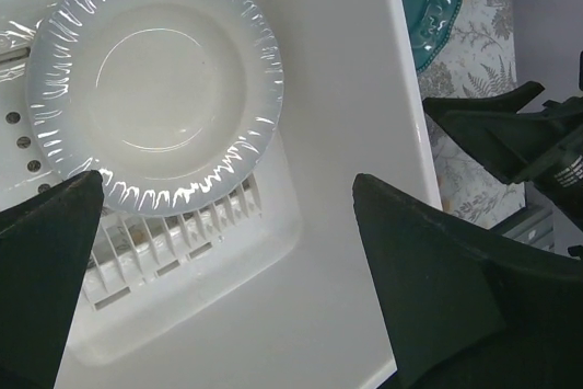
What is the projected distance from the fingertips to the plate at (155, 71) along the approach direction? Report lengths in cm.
16.2 cm

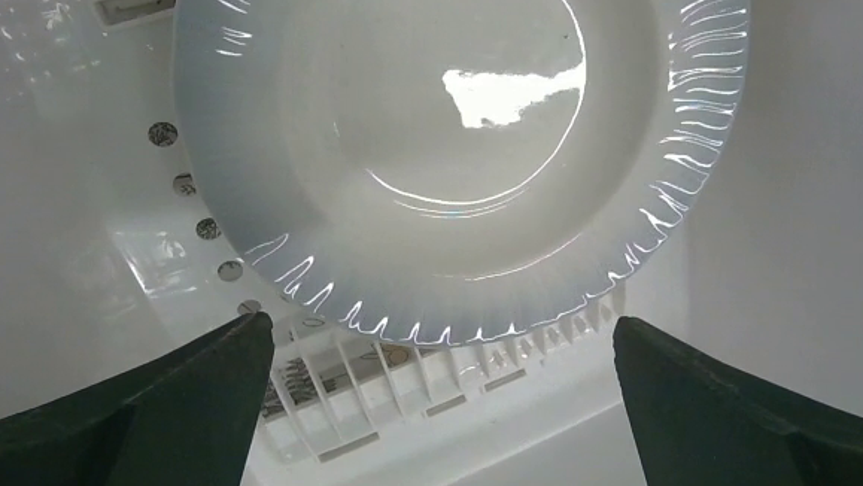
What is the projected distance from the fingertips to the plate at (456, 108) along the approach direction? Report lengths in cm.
9.9 cm

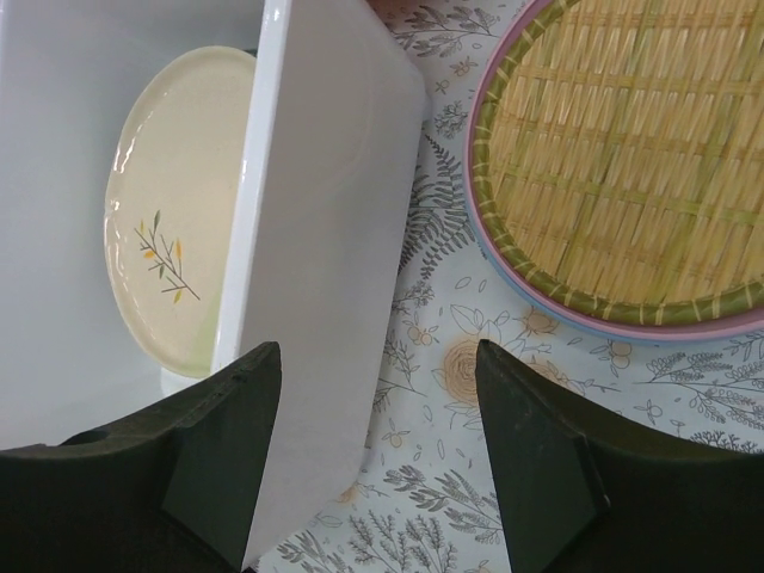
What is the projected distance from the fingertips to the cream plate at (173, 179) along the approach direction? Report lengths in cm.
18.4 cm

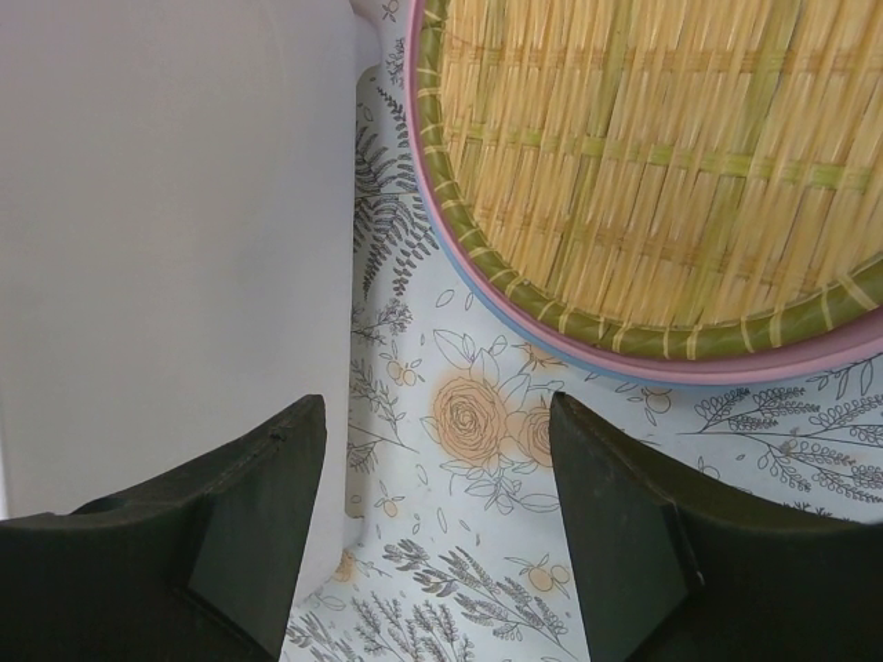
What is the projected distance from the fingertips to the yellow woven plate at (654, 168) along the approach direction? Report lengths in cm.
6.9 cm

